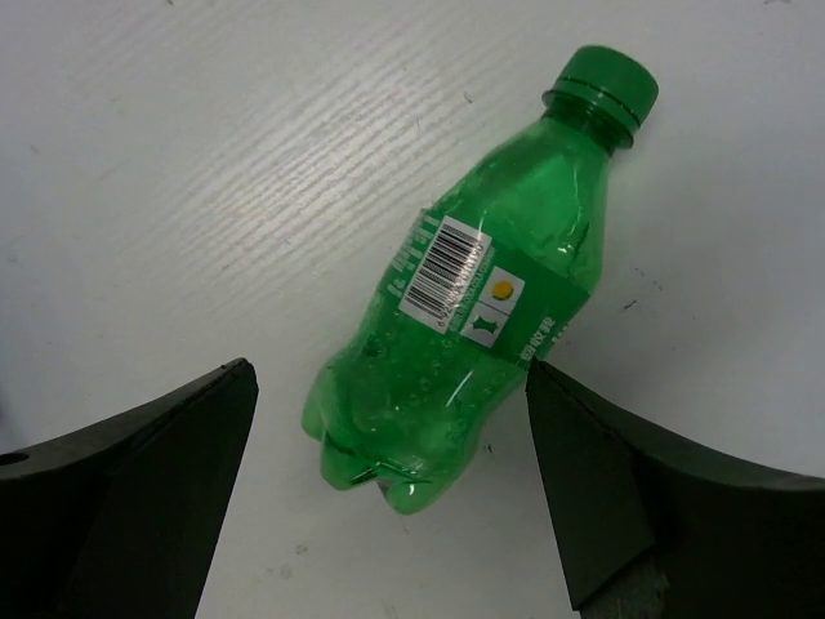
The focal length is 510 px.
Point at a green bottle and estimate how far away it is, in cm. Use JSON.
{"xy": [496, 265], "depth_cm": 13.9}
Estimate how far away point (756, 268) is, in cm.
19.5
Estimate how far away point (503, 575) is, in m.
0.230
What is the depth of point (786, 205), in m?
0.190
